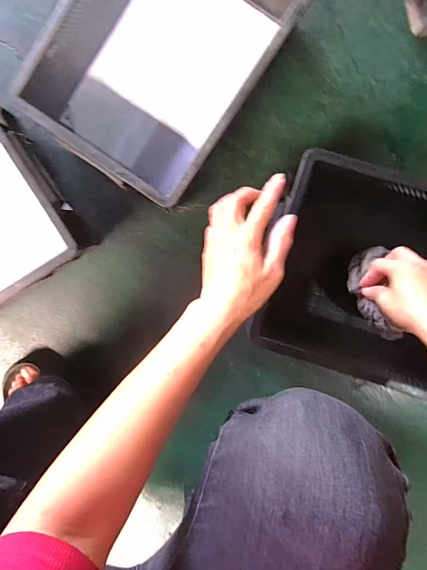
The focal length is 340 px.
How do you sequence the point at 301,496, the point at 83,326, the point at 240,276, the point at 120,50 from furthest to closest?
the point at 83,326 → the point at 120,50 → the point at 240,276 → the point at 301,496

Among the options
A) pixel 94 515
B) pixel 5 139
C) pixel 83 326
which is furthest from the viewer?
pixel 83 326

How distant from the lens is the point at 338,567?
0.744 feet

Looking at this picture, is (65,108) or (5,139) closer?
(5,139)

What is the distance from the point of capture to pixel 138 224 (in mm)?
520

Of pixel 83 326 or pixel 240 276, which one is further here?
pixel 83 326

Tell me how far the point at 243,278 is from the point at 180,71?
368mm

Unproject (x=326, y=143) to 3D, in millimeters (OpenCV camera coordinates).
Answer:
(160, -209, 499)

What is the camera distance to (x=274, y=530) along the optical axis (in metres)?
0.23

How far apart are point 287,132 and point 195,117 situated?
141 mm

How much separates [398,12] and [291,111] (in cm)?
19.8

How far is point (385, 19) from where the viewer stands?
48.6 centimetres

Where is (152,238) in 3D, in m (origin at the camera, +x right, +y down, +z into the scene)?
(-0.098, -0.077, 0.526)

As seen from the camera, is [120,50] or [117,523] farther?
[120,50]

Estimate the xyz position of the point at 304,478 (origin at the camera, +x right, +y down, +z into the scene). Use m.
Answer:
(0.053, 0.115, 0.232)

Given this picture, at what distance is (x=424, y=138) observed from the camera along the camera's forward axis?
51.1cm

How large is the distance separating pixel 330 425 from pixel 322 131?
41.9 centimetres

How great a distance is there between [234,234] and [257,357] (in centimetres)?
28.7

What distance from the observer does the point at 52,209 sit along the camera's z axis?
0.40 m

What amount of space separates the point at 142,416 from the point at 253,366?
30.8 centimetres

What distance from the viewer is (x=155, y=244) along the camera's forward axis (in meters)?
0.53

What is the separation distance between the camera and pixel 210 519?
279mm

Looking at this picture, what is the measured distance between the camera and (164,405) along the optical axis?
295mm
